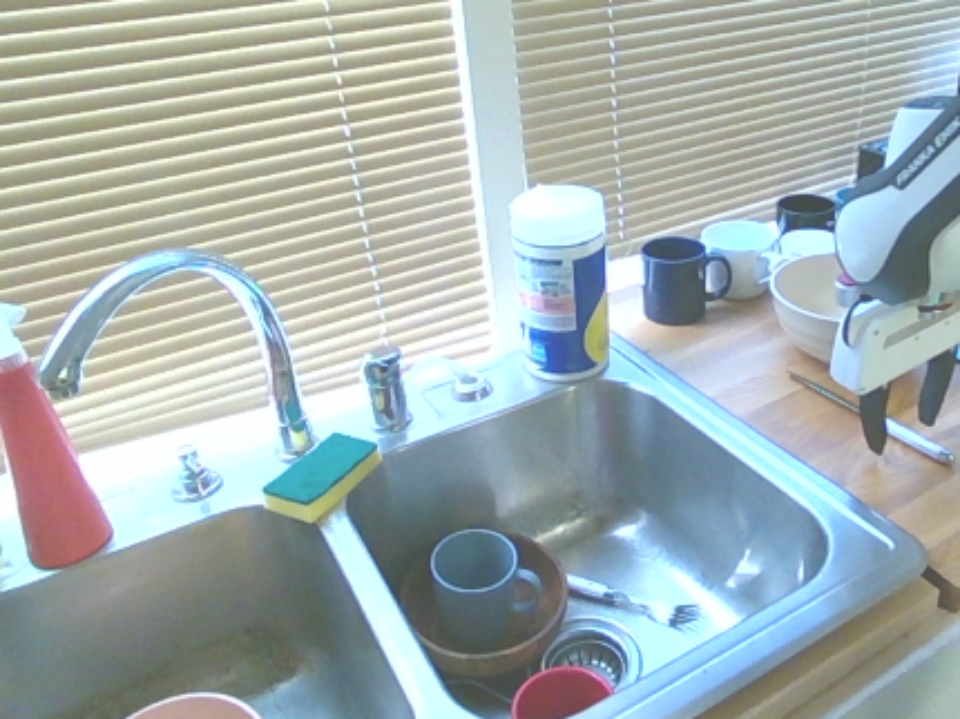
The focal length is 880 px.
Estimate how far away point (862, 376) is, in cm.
78.4
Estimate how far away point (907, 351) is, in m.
0.812
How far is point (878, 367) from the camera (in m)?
0.794
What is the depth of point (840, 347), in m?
0.790
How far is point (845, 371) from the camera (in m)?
0.790
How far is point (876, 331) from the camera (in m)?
0.773
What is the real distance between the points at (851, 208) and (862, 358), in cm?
16.9
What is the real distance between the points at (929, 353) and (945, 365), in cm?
5.0
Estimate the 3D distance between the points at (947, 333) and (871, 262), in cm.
24.2
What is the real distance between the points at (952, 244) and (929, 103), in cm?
14.9
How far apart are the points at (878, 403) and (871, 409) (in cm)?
1.3
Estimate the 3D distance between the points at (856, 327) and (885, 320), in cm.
2.6
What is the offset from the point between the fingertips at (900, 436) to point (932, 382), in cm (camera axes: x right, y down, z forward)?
3.1, -5.4, -0.2
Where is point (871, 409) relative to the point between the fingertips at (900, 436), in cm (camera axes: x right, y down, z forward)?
-4.8, -3.7, -5.7
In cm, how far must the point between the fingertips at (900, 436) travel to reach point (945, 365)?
8.6
